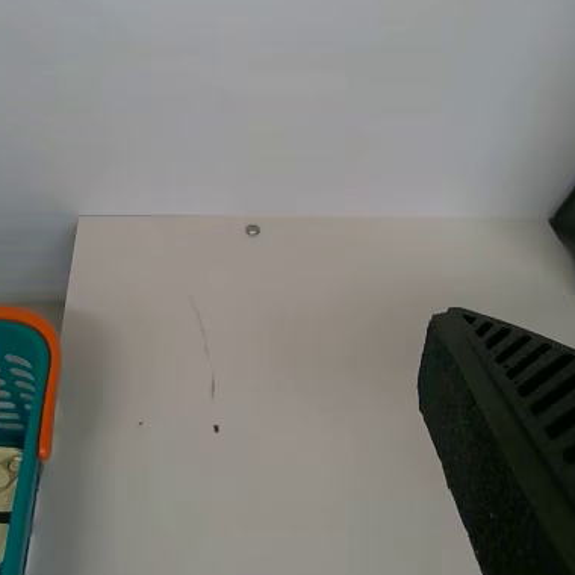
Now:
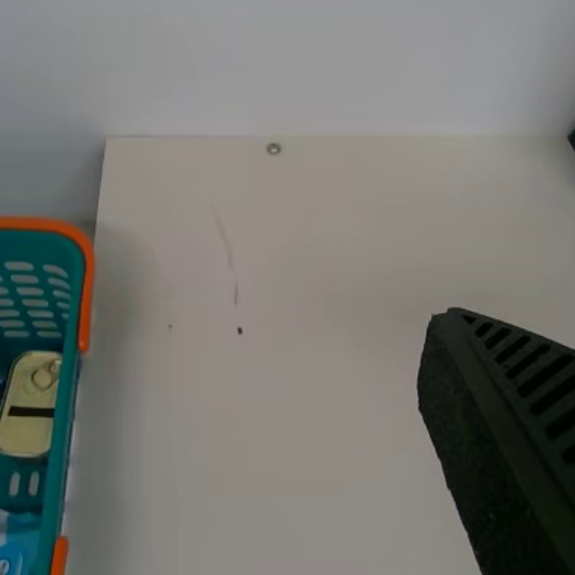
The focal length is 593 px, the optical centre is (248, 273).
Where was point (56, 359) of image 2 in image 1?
[16, 455]
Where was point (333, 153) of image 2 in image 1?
[313, 235]
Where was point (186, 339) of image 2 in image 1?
[158, 438]
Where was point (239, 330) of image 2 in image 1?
[215, 426]
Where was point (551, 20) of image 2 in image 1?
[530, 108]
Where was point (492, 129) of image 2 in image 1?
[473, 212]
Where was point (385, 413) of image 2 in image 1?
[373, 522]
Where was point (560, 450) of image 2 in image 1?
on the gripper
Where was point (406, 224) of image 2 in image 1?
[390, 311]
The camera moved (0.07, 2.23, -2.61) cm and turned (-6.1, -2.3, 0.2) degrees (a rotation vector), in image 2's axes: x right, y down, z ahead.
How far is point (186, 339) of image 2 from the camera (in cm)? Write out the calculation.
Match in image 1: (158, 438)
Lens distortion: small
With the camera's turn undone = (158, 438) rotated by (6.1, 2.3, -0.2) degrees = (184, 371)
Shift in y = 371 - 339 = 32 px
Pixels from centre = 371 - 273 = 98 px
Depth = (focal length * move down - pixels from centre * move ahead) / shift = (593 * 2.23 - 98 * (-2.61)) / 32 = (1322.39 - (-255.78)) / 32 = 1578.17 / 32 = 49.3 cm
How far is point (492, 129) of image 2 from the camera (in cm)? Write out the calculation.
Match in image 1: (473, 212)
Lens distortion: small
With the camera's turn undone = (473, 212) rotated by (6.1, 2.3, -0.2) degrees = (504, 145)
Shift in y = 145 - 129 = 16 px
Pixels from centre = 145 - 273 = -128 px
Depth = (focal length * move down - pixels from centre * move ahead) / shift = (593 * 2.23 - (-128) * (-2.61)) / 16 = (1322.39 - 334.08) / 16 = 988.31 / 16 = 61.8 cm
